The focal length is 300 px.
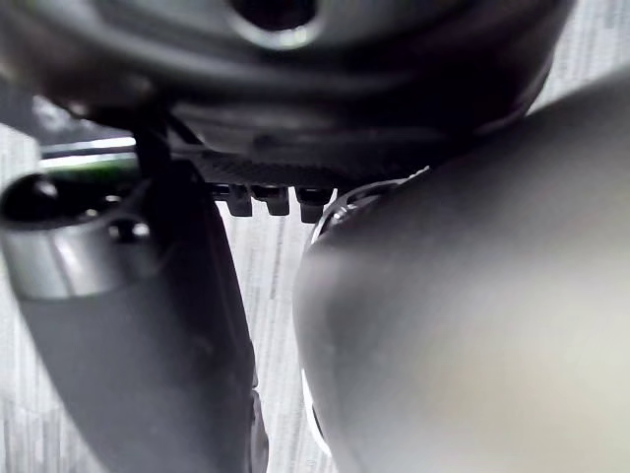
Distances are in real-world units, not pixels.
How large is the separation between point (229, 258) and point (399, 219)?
44 millimetres

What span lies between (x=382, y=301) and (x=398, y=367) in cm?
1.5

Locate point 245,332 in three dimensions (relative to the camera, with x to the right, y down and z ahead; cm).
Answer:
(-1.8, 2.2, 7.3)

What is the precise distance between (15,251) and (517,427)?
0.081m

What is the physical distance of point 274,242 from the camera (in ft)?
1.588

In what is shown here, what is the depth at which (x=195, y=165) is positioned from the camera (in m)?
0.061

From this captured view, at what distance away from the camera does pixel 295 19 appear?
40 mm

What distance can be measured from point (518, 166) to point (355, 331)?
2.07 inches

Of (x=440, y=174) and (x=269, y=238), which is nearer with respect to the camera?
(x=440, y=174)

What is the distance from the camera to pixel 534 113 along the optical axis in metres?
0.062

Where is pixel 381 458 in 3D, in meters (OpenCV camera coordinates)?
(0.014, 0.049, 0.067)

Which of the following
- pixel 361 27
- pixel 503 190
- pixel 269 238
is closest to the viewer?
pixel 361 27

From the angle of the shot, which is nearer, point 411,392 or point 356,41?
point 356,41

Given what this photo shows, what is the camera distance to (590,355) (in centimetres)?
4.4

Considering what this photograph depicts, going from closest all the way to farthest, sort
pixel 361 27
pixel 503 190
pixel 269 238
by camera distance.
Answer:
pixel 361 27, pixel 503 190, pixel 269 238

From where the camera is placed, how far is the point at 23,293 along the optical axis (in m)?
0.044

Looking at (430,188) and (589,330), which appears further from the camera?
(430,188)

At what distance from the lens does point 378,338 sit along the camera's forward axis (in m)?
0.071

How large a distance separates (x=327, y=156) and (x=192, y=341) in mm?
44

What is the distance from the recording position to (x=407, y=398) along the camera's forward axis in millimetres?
63

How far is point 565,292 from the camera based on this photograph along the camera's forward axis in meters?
0.049

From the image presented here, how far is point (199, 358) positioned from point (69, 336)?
0.067 feet

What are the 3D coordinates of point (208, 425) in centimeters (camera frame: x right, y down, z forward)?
(-2.3, 3.9, 6.2)
